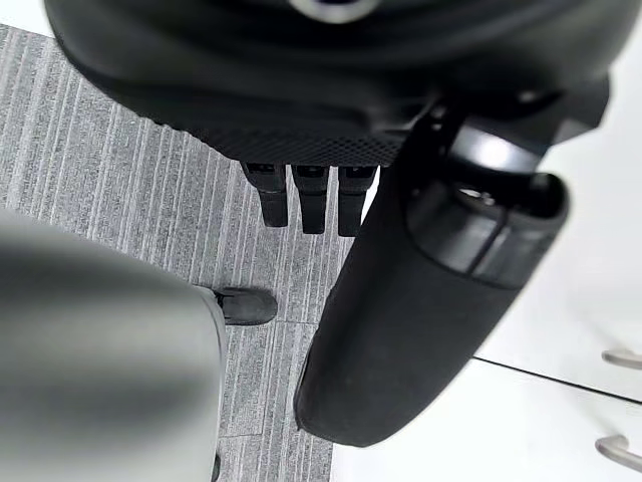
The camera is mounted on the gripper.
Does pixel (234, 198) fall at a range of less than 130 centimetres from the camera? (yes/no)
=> Yes.
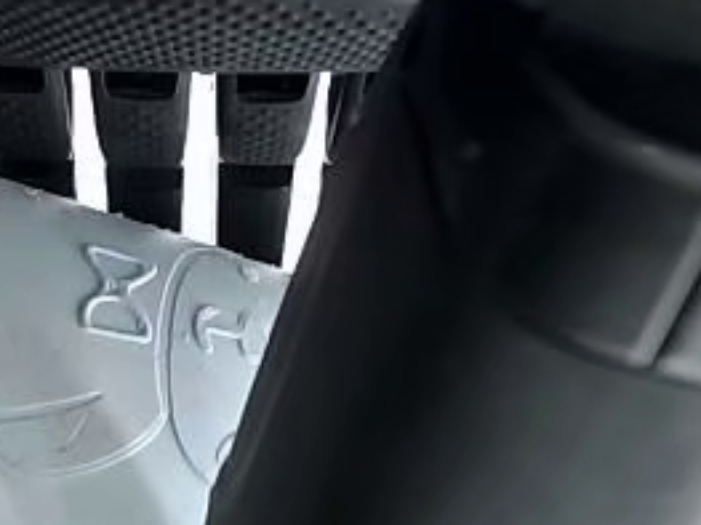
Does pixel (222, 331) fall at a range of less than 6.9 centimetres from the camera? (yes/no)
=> No.
